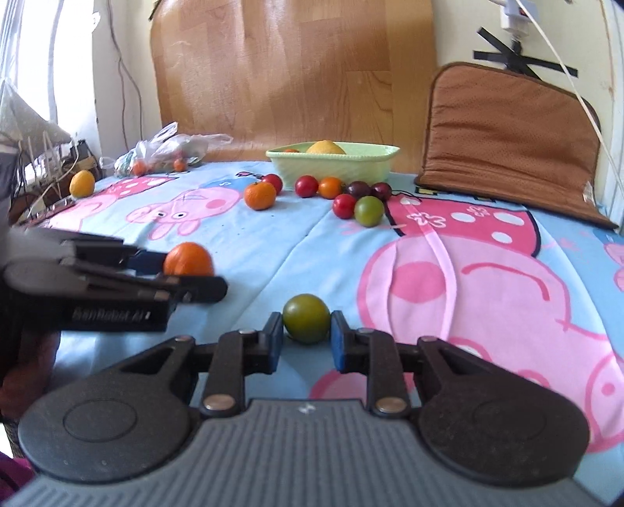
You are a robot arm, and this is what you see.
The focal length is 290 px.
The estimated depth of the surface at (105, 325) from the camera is 10.1 cm.
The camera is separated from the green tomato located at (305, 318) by 13.2 cm.
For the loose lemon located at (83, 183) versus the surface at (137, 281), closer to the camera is the surface at (137, 281).
